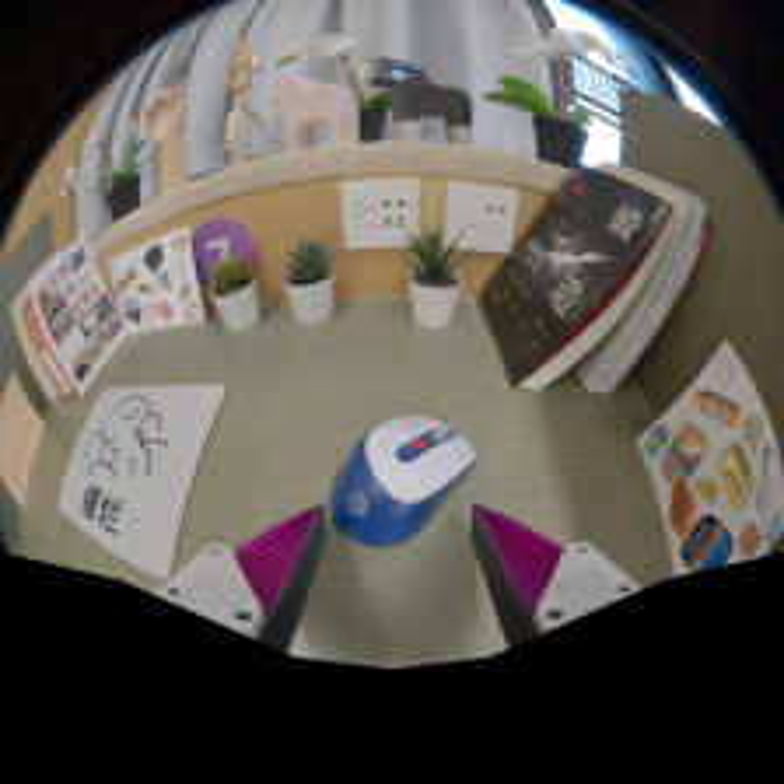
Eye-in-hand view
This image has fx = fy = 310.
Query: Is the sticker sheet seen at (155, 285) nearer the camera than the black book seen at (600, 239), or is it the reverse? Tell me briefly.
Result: The black book, it seems.
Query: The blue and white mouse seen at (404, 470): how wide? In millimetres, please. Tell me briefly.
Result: Best guess: 65 mm.
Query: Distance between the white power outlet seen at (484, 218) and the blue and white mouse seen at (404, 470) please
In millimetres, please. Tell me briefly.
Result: About 299 mm apart.
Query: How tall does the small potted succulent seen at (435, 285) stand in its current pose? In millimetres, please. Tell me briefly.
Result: It's 101 mm tall.
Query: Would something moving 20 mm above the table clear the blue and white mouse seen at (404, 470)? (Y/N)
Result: N
